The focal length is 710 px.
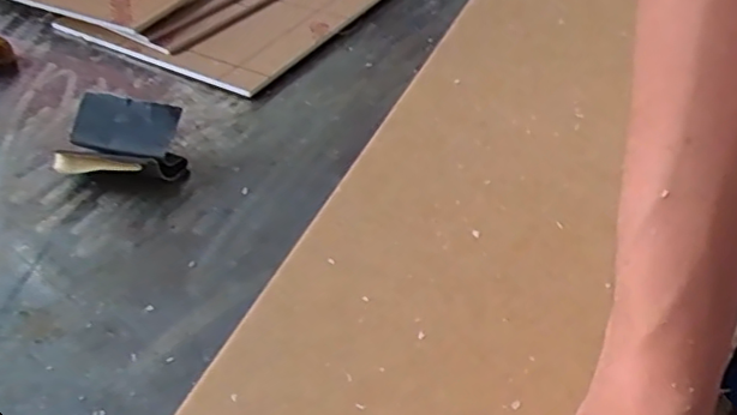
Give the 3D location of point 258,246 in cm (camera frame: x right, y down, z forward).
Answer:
(-5.9, 2.1, 38.1)

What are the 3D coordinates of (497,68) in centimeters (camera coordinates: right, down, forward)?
(9.2, -9.9, 50.5)

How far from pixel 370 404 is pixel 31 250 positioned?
0.669ft

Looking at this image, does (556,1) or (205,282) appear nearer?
(205,282)

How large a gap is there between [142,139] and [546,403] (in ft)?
0.870

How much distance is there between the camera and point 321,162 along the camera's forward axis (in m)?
0.433

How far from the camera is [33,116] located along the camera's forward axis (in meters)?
0.471

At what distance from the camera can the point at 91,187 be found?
413 millimetres

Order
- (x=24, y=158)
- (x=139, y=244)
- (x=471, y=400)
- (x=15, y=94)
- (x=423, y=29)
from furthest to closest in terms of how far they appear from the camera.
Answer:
(x=423, y=29) > (x=15, y=94) > (x=24, y=158) > (x=139, y=244) > (x=471, y=400)

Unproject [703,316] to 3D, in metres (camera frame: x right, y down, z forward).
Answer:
(0.105, 0.034, 0.223)

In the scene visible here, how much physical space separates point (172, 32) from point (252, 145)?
5.70 inches

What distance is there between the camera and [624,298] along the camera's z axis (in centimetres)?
23.6

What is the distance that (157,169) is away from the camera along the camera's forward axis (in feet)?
1.330

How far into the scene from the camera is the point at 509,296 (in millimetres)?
345

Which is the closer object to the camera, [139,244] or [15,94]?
[139,244]

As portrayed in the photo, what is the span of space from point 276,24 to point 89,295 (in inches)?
10.96

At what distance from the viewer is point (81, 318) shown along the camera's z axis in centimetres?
34.2

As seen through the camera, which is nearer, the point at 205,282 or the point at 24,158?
the point at 205,282

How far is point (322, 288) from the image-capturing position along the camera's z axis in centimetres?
34.9

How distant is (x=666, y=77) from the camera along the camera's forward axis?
0.746 ft

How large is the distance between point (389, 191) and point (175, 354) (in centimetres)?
14.9

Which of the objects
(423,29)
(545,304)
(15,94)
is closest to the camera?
(545,304)

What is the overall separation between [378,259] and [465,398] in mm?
89
